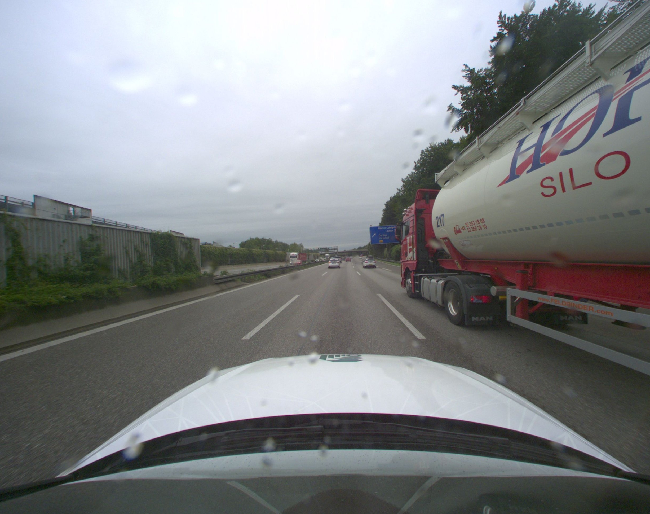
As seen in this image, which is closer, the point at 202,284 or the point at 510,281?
the point at 510,281

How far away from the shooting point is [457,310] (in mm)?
5518

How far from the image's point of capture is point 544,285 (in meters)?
3.69

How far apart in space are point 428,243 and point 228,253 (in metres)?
57.8

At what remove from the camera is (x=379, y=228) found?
72158 millimetres

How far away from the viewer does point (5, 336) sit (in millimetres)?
4910

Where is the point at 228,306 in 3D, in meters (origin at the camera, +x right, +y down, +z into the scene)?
(-3.14, 1.61, 8.60)

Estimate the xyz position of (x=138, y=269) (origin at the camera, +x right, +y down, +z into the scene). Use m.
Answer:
(-6.54, 0.44, 9.39)

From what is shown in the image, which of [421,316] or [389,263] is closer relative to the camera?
[421,316]

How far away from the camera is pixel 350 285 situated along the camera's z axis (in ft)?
46.2

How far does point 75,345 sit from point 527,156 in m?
7.99

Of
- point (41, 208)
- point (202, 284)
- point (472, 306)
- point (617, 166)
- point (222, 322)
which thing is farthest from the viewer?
point (41, 208)

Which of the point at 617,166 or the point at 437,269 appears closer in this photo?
the point at 617,166

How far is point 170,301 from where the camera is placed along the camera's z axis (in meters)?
9.26

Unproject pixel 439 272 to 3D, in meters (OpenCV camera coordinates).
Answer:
(3.61, 0.49, 7.88)

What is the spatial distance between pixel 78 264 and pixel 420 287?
9798 mm

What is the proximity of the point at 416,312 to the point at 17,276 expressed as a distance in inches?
372

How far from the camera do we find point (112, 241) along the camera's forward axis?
844cm

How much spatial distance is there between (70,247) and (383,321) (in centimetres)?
848

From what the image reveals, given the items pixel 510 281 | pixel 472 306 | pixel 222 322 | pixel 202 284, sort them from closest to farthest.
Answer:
1. pixel 510 281
2. pixel 472 306
3. pixel 222 322
4. pixel 202 284

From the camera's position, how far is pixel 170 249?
11.0 meters

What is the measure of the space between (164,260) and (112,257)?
2.15 metres

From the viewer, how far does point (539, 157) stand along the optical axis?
312 cm
